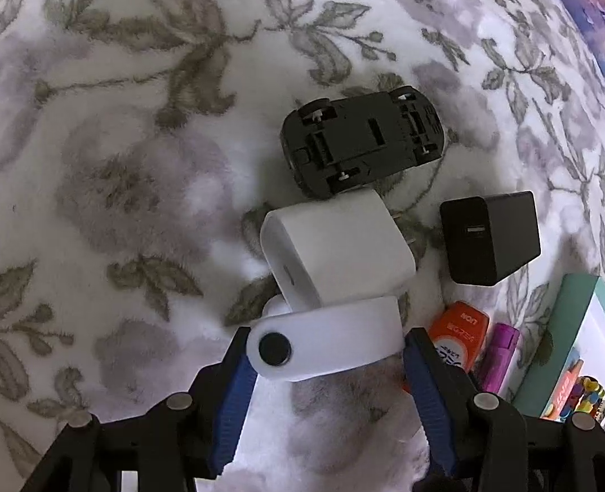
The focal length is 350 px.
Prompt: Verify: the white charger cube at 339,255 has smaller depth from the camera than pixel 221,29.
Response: yes

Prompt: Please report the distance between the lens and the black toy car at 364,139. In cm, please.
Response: 12 cm

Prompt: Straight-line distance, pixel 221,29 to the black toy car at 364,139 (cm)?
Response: 8 cm

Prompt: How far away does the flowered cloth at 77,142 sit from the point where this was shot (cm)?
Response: 11 cm

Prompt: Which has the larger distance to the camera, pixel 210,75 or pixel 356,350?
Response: pixel 210,75

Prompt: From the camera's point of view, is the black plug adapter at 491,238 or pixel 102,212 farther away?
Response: the black plug adapter at 491,238

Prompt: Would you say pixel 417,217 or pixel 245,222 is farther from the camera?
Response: pixel 417,217

